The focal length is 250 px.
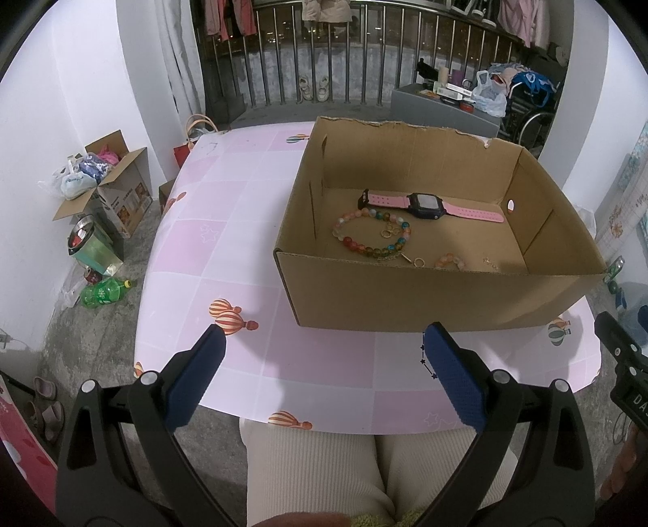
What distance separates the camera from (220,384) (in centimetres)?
19.5

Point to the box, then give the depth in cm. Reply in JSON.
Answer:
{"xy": [425, 300], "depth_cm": 16.7}

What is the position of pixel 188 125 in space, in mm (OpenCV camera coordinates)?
(-720, -699, 1025)

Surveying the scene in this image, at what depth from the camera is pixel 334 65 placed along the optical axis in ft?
5.45

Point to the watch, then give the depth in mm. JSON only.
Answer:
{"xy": [425, 206], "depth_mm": 304}

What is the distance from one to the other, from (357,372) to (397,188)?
251 mm

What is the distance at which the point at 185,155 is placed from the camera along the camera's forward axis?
3.411 feet

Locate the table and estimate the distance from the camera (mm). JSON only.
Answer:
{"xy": [227, 227], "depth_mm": 317}

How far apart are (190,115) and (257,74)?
1.15m

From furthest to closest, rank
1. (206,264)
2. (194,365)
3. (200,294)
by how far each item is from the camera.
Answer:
1. (206,264)
2. (200,294)
3. (194,365)

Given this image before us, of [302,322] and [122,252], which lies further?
[122,252]

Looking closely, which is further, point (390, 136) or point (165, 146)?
point (165, 146)

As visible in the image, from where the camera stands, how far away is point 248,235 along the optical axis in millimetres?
307

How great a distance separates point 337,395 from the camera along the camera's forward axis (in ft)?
0.62

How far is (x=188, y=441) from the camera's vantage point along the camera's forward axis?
49.2 centimetres

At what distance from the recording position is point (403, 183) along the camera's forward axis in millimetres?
327

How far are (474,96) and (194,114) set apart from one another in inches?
54.43

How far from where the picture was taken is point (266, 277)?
0.876 ft

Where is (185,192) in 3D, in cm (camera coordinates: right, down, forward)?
(-25.0, -11.8, 38.3)

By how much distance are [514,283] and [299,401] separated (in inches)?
7.67
